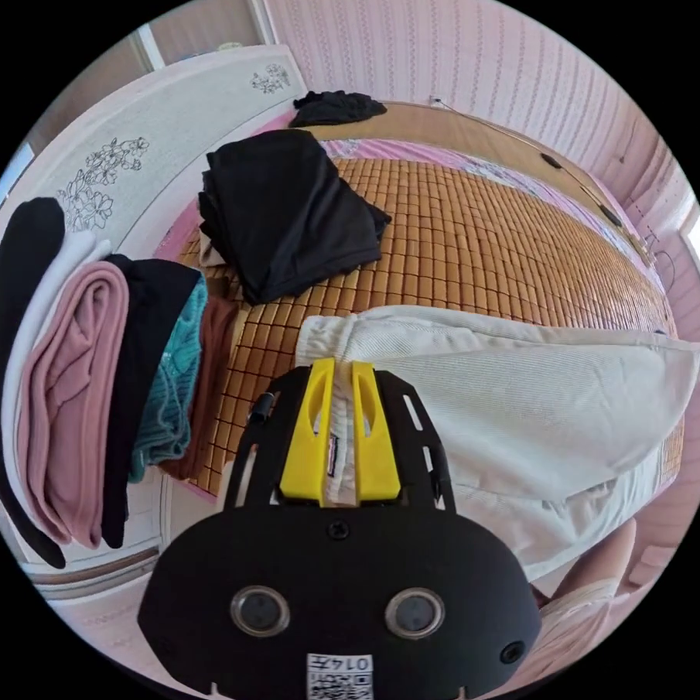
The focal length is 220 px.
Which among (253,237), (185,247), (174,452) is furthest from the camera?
(185,247)

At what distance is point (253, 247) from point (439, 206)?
0.333 metres

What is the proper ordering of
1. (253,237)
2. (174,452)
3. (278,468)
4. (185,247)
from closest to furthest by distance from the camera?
(278,468) < (174,452) < (253,237) < (185,247)

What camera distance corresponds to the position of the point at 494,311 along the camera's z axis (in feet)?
0.853

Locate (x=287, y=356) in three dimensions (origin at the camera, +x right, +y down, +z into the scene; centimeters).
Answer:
(-7.6, 0.7, 25.7)

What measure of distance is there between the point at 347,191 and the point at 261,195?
115 millimetres

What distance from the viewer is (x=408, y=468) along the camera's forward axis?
2.55 inches

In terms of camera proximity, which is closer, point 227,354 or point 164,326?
point 164,326

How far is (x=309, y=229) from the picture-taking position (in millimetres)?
228

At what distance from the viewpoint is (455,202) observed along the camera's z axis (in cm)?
33.5

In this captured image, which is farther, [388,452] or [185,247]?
[185,247]

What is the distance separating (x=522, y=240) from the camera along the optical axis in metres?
0.304

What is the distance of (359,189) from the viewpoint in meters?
0.354

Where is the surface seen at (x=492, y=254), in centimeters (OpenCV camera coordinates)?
(23.3, -15.9, 29.3)

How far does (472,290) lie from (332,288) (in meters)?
0.196

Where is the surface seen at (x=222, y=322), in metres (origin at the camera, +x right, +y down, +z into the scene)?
(-0.154, -0.035, 0.234)

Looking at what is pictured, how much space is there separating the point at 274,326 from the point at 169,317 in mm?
137

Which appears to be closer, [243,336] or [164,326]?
[164,326]

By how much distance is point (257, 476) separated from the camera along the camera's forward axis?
0.059 m

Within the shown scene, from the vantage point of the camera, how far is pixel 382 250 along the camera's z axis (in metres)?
0.298

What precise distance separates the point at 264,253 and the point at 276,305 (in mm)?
82

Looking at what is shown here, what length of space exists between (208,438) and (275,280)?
0.202m

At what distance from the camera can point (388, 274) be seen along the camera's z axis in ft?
0.939
